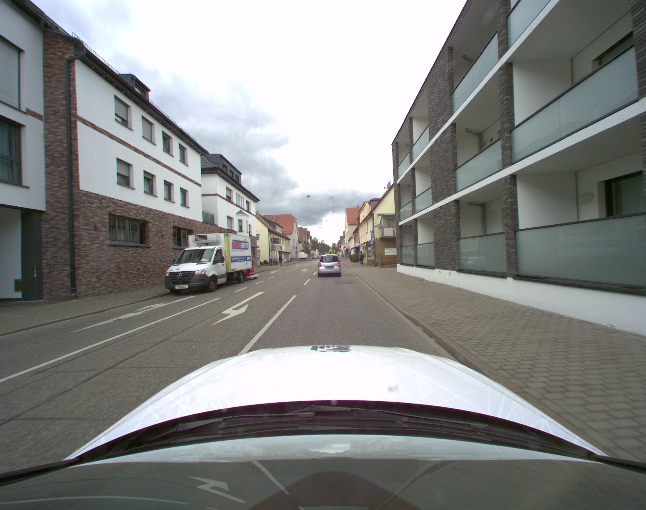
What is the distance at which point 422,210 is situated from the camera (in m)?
12.7

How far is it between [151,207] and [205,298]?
7.36 meters

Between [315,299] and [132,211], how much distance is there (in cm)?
1077

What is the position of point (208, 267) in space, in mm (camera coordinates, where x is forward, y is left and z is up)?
(11292, 5550, -646)

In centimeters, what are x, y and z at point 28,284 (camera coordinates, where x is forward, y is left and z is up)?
(943, 1167, -117)

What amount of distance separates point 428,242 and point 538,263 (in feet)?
26.4

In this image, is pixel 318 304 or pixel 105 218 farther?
pixel 105 218

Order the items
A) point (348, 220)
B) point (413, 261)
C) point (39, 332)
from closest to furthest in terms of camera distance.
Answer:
point (39, 332) < point (413, 261) < point (348, 220)

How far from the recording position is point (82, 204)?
9.76m

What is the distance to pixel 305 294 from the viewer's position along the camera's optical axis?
387 inches

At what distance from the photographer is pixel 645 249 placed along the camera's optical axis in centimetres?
362

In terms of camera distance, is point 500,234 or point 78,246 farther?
point 78,246

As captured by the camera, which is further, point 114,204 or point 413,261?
point 413,261

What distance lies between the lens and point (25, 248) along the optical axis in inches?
369

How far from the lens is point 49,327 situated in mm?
6500

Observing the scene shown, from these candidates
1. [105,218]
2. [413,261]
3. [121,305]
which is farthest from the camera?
[413,261]

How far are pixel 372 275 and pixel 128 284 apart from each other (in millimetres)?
13507

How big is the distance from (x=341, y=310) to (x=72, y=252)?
10.9m

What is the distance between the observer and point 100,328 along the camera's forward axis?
6151 millimetres

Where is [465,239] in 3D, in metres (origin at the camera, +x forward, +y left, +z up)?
(8.61, -4.92, 0.49)

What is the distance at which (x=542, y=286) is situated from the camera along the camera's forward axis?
5443mm

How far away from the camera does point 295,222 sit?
74.6 m

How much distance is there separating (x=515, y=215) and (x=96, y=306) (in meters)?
14.1
